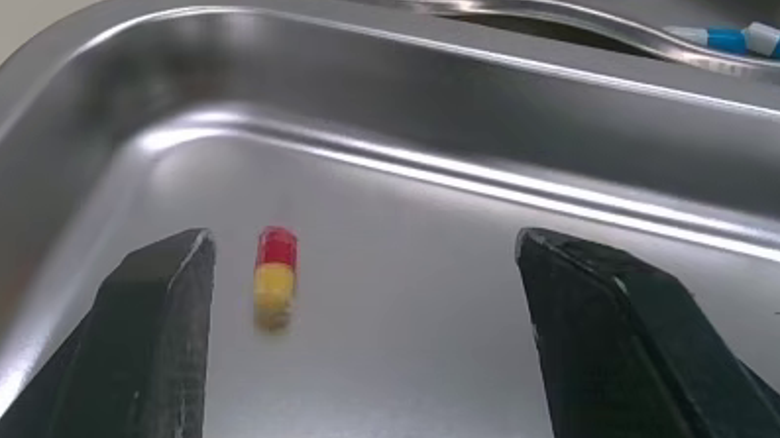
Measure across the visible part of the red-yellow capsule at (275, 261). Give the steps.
Physical size ~ 2.1 cm
Endpoints: (275, 226), (275, 327)
Size in the image = 327 - 226 = 101 px
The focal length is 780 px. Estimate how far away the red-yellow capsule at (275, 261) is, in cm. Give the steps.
Distance = focal length * physical size / size in the image = 780 * 2.1 / 101 = 16.2 cm
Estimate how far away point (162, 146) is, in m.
0.172
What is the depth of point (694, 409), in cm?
6.4
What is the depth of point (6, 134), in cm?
14.4
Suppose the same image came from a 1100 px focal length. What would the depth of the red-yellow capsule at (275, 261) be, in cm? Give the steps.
Distance = focal length * physical size / size in the image = 1100 * 2.1 / 101 = 22.9 cm
